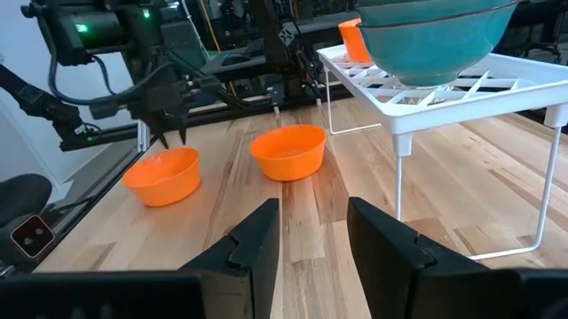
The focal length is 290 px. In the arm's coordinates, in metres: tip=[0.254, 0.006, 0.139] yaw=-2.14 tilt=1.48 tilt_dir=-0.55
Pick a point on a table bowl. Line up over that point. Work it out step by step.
Table bowl: pixel (422, 51)
Spot straight below the gripper: below the image
Error right in the image ≈ 0.094 m
Error up in the image ≈ 0.130 m
Image right, in the arm's axes = (cos(yaw), sin(yaw)) = (cos(-2.14), sin(-2.14)) = (-0.539, -0.842)
Image up, in the arm's axes = (-sin(yaw), cos(yaw)) = (0.842, -0.539)
Move = error right × image right + error up × image up = 0.094 × (-0.539, -0.842) + 0.130 × (0.842, -0.539) = (0.059, -0.149) m
Goal = tip + move = (0.254, 0.006) + (0.059, -0.149) = (0.313, -0.143) m
Distance to move = √(0.059² + (-0.149)²) = 0.160 m
Lined up already (within 0.02 m)? 0.160 ≥ 0.02, so no
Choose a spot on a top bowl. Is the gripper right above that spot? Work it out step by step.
Top bowl: pixel (375, 14)
Spot straight below the gripper: below the image
Error right in the image ≈ 0.066 m
Error up in the image ≈ 0.147 m
Image right, in the arm's axes = (cos(yaw), sin(yaw)) = (cos(-2.14), sin(-2.14)) = (-0.539, -0.842)
Image up, in the arm's axes = (-sin(yaw), cos(yaw)) = (0.842, -0.539)
Move = error right × image right + error up × image up = 0.066 × (-0.539, -0.842) + 0.147 × (0.842, -0.539) = (0.088, -0.135) m
Goal = tip + move = (0.254, 0.006) + (0.088, -0.135) = (0.342, -0.129) m
Distance to move = √(0.088² + (-0.135)²) = 0.161 m
Lined up (within 0.02 m)? 0.161 ≥ 0.02, so no
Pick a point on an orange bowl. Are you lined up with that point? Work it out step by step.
Orange bowl: pixel (153, 186)
Spot straight below the gripper: below the image
Error right in the image ≈ -0.224 m
Error up in the image ≈ 0.254 m
Image right, in the arm's axes = (cos(yaw), sin(yaw)) = (cos(-2.14), sin(-2.14)) = (-0.539, -0.842)
Image up, in the arm's axes = (-sin(yaw), cos(yaw)) = (0.842, -0.539)
Move = error right × image right + error up × image up = -0.224 × (-0.539, -0.842) + 0.254 × (0.842, -0.539) = (0.335, 0.052) m
Goal = tip + move = (0.254, 0.006) + (0.335, 0.052) = (0.589, 0.058) m
Distance to move = √(0.335² + 0.052²) = 0.339 m
Lined up (within 0.02 m)? 0.339 ≥ 0.02, so no
